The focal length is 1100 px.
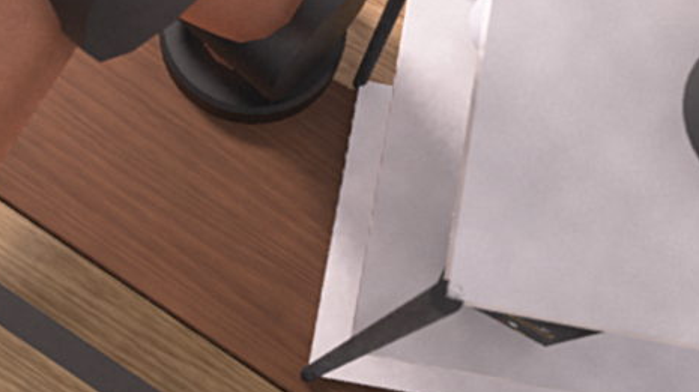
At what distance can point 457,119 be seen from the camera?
58.3 centimetres

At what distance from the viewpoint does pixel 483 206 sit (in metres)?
0.338

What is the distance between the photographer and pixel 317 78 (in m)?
0.789

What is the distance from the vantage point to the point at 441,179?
0.575 meters

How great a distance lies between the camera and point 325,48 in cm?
75.8

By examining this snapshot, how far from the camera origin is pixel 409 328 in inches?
14.91

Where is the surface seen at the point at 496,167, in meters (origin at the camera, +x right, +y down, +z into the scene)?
(0.046, -0.009, 0.342)

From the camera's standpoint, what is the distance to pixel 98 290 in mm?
1702

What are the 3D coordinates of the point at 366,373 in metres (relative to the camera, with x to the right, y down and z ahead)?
(0.012, 0.124, 0.776)

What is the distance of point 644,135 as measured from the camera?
1.149 feet

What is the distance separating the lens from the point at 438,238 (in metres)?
0.568
